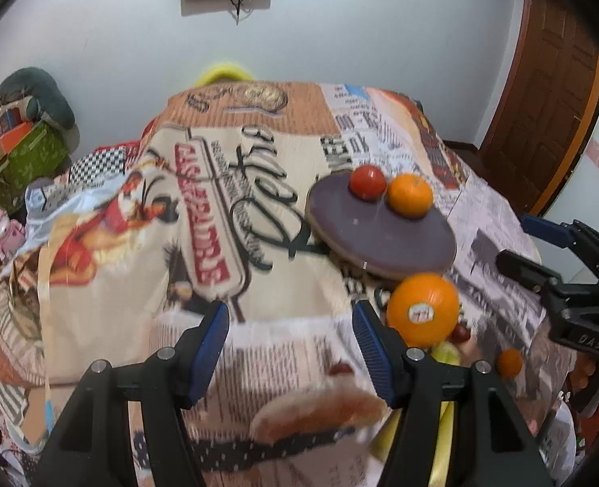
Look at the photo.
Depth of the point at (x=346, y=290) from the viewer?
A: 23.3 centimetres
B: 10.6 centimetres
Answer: A
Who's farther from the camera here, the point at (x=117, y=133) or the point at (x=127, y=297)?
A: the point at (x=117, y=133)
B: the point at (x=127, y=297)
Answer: A
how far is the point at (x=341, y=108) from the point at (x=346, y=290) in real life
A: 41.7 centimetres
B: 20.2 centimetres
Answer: A
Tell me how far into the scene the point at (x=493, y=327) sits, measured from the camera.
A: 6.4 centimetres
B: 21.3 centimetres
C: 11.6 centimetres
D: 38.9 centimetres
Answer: B
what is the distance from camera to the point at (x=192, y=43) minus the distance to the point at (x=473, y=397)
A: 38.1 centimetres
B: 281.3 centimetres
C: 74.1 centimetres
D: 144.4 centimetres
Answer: C
